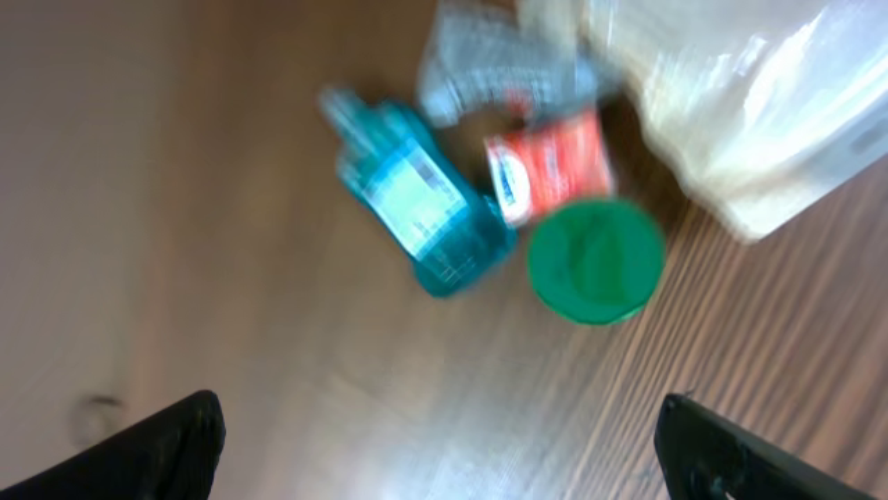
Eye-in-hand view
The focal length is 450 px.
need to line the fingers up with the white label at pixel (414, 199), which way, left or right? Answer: The white label at pixel (414, 199)? left.
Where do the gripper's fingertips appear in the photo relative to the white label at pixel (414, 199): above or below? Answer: The gripper's fingertips appear below the white label at pixel (414, 199) in the photo.
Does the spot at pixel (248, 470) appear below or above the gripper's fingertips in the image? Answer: In the image, the spot at pixel (248, 470) is below the gripper's fingertips.
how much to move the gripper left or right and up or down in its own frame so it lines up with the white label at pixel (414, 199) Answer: In the gripper's own frame, pointing the fingers straight at the white label at pixel (414, 199) calls for a shift of 1.8 cm left and 2.3 cm down.
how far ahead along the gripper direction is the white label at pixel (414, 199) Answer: The white label at pixel (414, 199) is 21.3 cm ahead.
